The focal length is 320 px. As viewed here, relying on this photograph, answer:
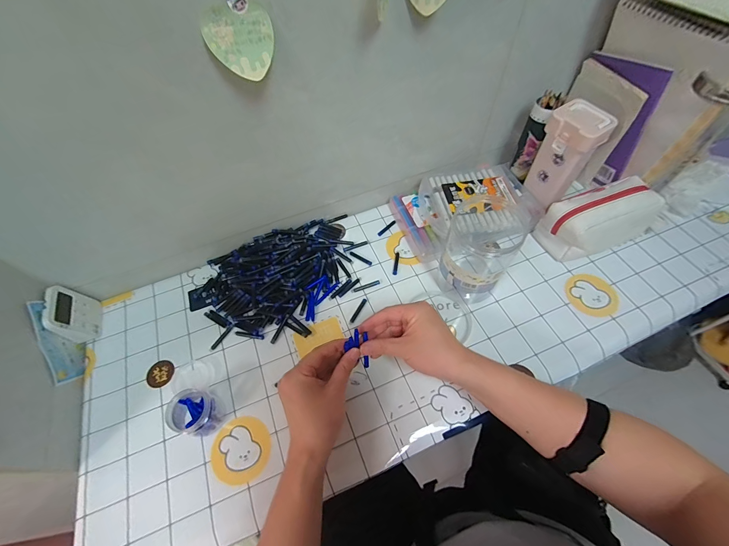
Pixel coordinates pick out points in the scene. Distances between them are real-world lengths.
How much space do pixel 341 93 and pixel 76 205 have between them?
0.40m

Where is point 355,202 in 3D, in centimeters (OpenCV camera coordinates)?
(-1.8, -13.9, 62.5)

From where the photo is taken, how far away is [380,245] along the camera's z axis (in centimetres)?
59.6

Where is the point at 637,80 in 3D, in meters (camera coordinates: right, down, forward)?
(0.435, -0.307, 0.505)

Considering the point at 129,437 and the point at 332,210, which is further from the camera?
the point at 332,210

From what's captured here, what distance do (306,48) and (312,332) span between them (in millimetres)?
385

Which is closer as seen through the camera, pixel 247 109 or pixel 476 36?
pixel 247 109

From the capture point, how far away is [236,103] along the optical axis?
1.290 ft

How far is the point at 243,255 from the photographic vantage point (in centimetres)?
55.8

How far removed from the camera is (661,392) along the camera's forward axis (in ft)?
4.63

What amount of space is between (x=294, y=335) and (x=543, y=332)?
394 mm

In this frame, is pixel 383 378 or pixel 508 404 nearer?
pixel 508 404

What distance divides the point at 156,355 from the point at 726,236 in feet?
3.37

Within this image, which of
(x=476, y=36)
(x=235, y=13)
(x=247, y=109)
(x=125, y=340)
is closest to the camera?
(x=235, y=13)

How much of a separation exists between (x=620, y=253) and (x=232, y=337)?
692 millimetres

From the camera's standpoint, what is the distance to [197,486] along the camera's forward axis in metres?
0.40

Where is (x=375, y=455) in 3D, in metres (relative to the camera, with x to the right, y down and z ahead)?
(0.014, 0.240, 0.417)

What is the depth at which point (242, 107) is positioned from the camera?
39.8 cm

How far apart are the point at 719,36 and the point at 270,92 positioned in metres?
0.59

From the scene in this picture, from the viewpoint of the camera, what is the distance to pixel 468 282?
47.1cm

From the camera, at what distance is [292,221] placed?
0.60 metres

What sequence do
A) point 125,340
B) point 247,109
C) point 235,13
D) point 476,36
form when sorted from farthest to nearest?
point 125,340, point 476,36, point 247,109, point 235,13

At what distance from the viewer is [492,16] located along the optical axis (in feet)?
1.44
